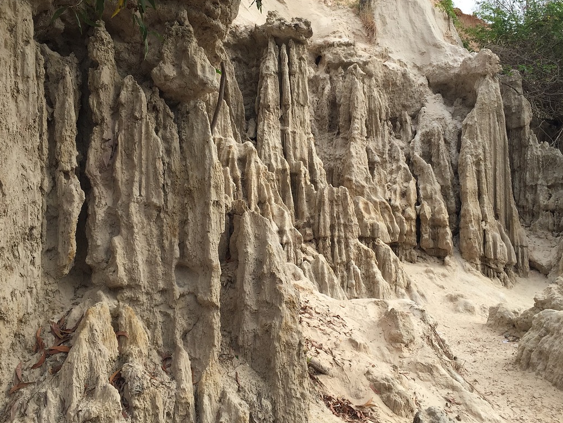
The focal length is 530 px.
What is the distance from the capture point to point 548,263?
64.7 ft

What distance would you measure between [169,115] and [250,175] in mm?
8424

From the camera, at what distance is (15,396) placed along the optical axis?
13.1 feet

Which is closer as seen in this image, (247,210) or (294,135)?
(247,210)

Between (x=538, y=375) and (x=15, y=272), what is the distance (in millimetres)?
8801

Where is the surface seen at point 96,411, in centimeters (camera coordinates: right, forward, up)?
(-140, 399, -152)

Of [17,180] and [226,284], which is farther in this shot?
[226,284]

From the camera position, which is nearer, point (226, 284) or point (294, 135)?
point (226, 284)

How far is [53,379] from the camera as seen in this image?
4.11 m

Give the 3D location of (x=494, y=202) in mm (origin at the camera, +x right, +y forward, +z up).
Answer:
(8133, 20197, 356)

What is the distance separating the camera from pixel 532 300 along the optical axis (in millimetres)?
18242

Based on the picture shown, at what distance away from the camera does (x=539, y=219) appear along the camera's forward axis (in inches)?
826

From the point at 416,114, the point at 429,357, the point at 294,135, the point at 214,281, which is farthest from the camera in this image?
the point at 416,114

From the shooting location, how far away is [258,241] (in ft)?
19.6

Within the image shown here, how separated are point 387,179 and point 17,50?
15775 millimetres

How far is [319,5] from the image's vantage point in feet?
79.4

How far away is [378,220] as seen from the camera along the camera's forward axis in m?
17.0

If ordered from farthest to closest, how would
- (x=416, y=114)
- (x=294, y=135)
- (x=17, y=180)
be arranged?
(x=416, y=114) > (x=294, y=135) > (x=17, y=180)

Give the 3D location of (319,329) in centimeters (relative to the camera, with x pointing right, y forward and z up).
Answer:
(59, 810, -180)

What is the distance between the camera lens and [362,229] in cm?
1638

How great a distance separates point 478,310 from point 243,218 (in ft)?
37.5

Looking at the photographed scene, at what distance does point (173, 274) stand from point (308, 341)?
313 centimetres

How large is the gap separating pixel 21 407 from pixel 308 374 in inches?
140
